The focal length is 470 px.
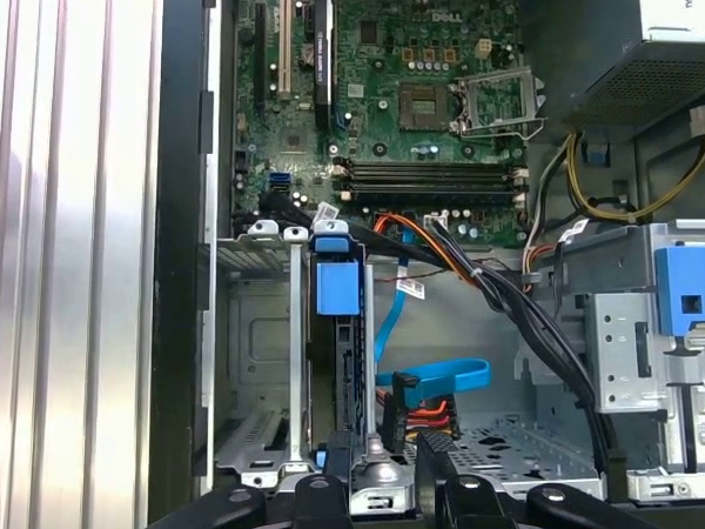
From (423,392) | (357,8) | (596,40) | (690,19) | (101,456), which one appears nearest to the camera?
(423,392)

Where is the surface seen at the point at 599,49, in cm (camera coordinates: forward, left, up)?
(30.2, -16.2, 14.0)

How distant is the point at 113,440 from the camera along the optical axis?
1.207 ft

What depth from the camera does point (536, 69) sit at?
1.277ft

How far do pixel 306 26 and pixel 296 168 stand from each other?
0.399 ft

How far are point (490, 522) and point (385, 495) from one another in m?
0.133

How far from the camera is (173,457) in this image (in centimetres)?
20.5

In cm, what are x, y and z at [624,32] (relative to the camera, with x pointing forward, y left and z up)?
(27.6, -16.3, 13.9)

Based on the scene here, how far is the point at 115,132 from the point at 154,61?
72 mm

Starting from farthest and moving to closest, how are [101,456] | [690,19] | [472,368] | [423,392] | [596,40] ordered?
[101,456] > [596,40] > [690,19] > [472,368] > [423,392]

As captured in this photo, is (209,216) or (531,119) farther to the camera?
(531,119)

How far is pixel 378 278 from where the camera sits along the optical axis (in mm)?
338

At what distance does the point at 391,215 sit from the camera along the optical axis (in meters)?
0.353

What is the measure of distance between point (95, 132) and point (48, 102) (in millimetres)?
48

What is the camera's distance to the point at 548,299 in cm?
34.7

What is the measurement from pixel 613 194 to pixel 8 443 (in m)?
0.544

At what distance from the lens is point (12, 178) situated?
0.390 metres

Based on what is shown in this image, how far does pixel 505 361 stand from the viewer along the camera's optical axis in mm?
393

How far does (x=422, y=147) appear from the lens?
0.391 meters

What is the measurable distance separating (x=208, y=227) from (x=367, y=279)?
8.4 centimetres

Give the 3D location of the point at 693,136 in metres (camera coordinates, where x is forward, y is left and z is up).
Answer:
(0.334, -0.249, 0.093)

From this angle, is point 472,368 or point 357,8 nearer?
point 472,368

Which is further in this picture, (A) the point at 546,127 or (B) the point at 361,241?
(A) the point at 546,127
